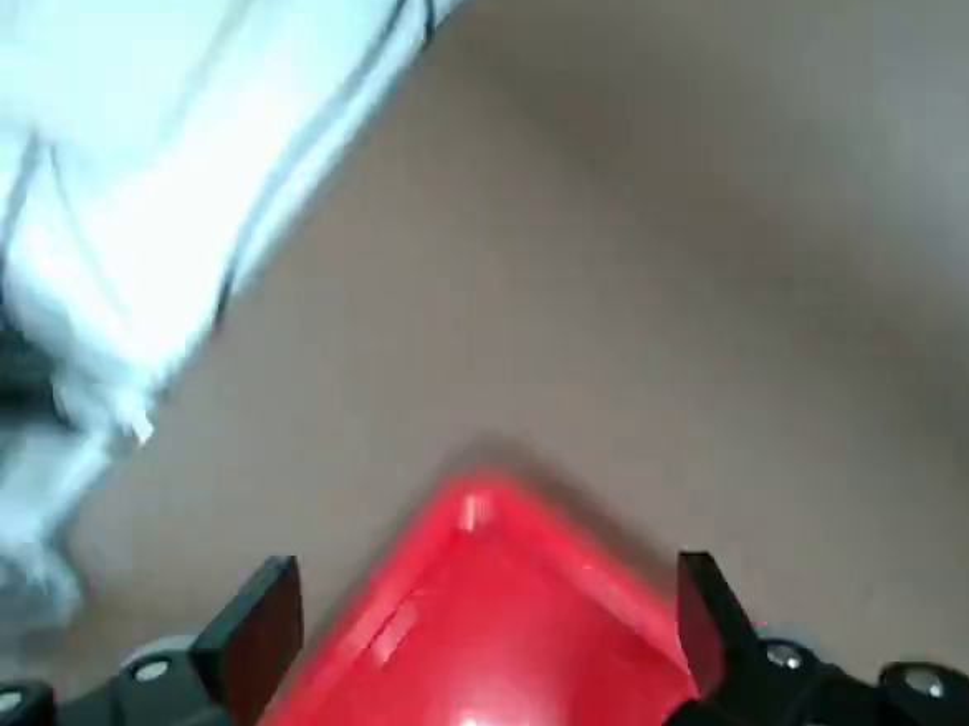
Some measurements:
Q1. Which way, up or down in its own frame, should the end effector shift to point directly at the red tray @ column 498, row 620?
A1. down

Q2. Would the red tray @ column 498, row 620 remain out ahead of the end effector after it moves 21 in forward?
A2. no

